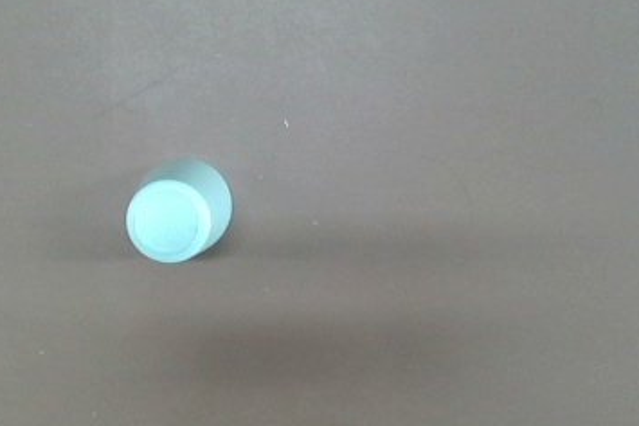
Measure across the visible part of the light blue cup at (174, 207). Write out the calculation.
Actual span: about 6.1 cm
Endpoints: (146, 179), (211, 244)
Span in pixels = sqrt((211 - 146)^2 + (244 - 179)^2) = 92 px
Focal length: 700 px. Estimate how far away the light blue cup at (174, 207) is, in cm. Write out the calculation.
Distance = focal length * actual span / span in pixels = 700 * 6.1 / 92 = 46.4 cm
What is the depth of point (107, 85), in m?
0.532
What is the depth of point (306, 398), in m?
0.562
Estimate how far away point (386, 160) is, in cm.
53.4
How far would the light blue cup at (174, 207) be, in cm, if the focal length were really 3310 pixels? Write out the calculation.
Distance = focal length * actual span / span in pixels = 3310 * 6.1 / 92 = 219.5 cm
